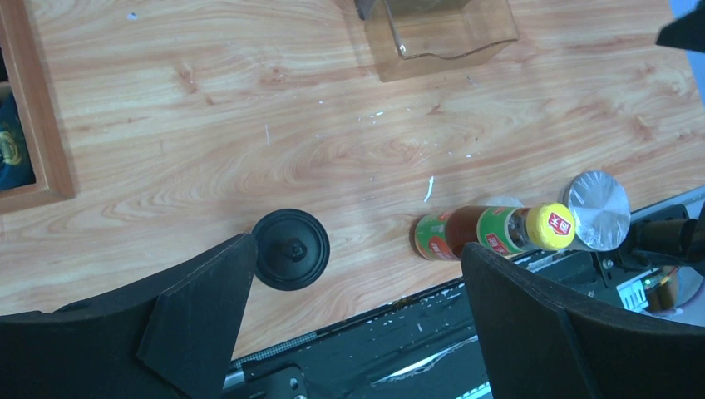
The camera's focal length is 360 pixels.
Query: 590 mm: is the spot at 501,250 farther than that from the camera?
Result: No.
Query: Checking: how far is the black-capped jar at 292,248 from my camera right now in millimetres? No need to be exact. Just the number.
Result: 262
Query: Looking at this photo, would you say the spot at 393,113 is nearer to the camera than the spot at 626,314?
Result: No.
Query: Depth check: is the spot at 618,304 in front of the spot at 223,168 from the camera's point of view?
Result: No.
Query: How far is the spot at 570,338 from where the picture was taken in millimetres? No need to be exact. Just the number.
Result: 71
